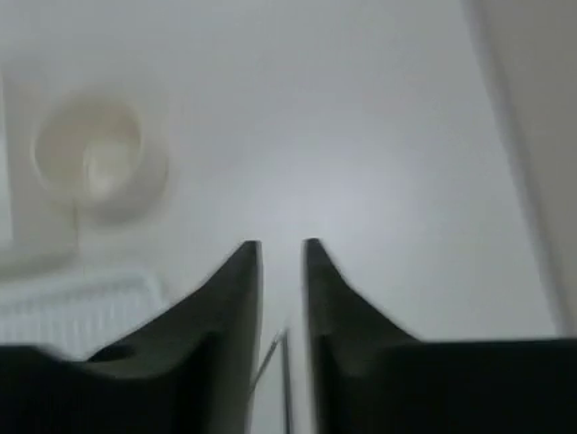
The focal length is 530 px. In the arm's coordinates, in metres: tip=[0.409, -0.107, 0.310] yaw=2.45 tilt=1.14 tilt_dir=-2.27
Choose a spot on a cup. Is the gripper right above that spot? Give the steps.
Cup: pixel (90, 155)
Going straight down, the gripper lands at: (291, 300)
Gap right in the image ≈ -0.158 m
Gap up in the image ≈ 0.112 m
Image right, in the arm's axes = (cos(yaw), sin(yaw)) = (cos(2.45), sin(2.45)) = (-0.770, 0.638)
Image up, in the arm's axes = (-sin(yaw), cos(yaw)) = (-0.638, -0.770)
Move = gap right · image right + gap up · image up = -0.158 · (-0.770, 0.638) + 0.112 · (-0.638, -0.770) = (0.050, -0.187) m
Target = tip + move = (0.409, -0.107) + (0.050, -0.187) = (0.459, -0.294) m
Distance to move = √(0.050² + (-0.187)²) = 0.194 m
Lined up (within 0.02 m)? 0.194 ≥ 0.02, so no
